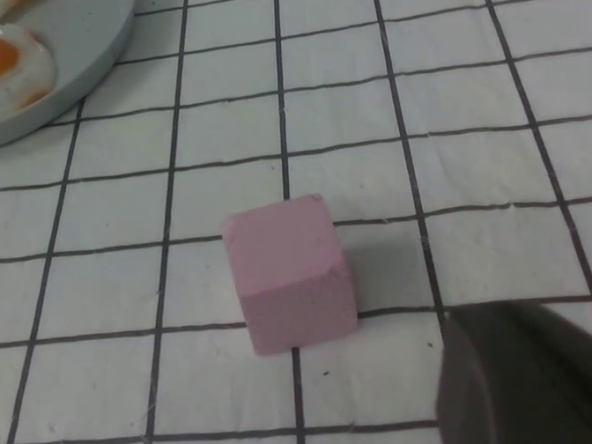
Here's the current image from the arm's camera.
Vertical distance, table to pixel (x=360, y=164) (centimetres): 0.0
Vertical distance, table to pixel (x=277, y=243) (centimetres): 3.5
